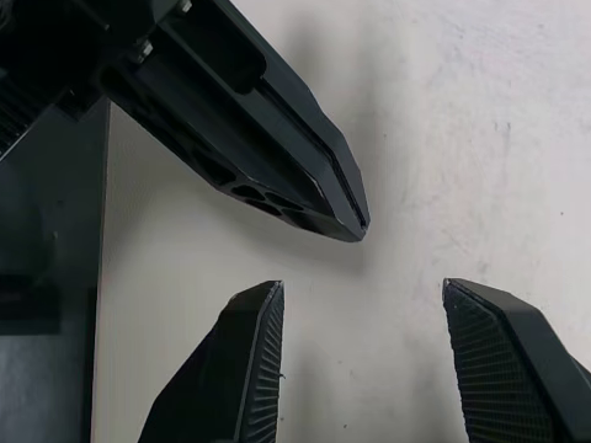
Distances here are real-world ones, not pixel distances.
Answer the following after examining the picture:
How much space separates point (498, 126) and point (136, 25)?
180 millimetres

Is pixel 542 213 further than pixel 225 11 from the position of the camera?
Yes

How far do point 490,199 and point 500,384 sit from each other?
15.1 centimetres

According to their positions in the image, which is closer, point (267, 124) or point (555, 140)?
point (267, 124)

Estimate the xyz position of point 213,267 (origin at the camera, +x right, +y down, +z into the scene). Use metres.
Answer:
(-0.026, 0.015, 0.153)

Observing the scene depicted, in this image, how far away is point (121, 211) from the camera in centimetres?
14.9

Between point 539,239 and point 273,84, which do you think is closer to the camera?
point 273,84

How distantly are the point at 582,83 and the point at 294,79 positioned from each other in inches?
8.26

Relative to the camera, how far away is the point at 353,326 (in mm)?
168

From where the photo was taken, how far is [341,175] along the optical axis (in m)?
0.121

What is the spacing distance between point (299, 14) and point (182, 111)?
0.366ft

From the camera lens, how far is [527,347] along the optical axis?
0.066m

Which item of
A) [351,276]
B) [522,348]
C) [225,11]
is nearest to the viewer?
[522,348]

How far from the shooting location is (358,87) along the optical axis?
0.644 ft

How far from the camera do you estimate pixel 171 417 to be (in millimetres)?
61

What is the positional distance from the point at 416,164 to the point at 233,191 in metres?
0.102

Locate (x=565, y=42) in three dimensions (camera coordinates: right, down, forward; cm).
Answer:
(14.3, -9.5, 25.4)

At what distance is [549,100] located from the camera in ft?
0.782

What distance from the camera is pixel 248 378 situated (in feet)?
0.214

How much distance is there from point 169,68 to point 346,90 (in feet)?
0.343

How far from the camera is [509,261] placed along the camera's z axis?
0.664ft

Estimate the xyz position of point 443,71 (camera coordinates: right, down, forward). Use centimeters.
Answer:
(6.6, -6.6, 21.6)

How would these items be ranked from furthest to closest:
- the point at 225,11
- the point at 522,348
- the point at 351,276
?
the point at 351,276
the point at 225,11
the point at 522,348
